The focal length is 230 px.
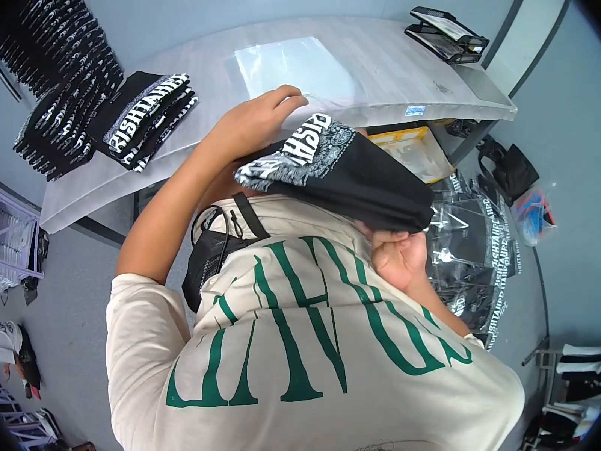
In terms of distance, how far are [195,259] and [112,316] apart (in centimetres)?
21.1

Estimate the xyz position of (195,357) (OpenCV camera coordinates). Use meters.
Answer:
(-0.106, 0.134, 0.190)

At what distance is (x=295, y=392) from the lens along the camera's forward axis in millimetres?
158

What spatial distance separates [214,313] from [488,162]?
1.823 meters

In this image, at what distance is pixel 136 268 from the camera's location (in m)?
0.276

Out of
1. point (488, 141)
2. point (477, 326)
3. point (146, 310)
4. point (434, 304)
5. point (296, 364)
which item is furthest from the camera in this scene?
point (488, 141)

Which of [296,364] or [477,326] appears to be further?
[477,326]

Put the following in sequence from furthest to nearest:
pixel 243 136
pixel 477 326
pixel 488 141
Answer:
pixel 488 141 → pixel 477 326 → pixel 243 136

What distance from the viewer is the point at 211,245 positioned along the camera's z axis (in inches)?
15.84

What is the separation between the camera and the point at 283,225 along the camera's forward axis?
1.350ft

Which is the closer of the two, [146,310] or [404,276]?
[146,310]

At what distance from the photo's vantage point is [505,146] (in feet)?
3.568

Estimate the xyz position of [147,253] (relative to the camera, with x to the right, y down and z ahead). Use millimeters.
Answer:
(-221, 41, 281)

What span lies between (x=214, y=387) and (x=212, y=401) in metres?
0.014

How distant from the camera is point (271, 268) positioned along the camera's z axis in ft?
1.034

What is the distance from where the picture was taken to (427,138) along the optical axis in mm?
1152

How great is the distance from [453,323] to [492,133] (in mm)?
1701

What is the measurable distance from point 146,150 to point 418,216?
0.507 m

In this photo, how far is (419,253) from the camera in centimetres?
32.7

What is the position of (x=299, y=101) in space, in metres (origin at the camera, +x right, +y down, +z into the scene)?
(-0.001, -0.186, 0.312)

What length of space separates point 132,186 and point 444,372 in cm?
65.2

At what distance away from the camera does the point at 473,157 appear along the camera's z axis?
3.961ft

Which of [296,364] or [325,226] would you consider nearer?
[296,364]
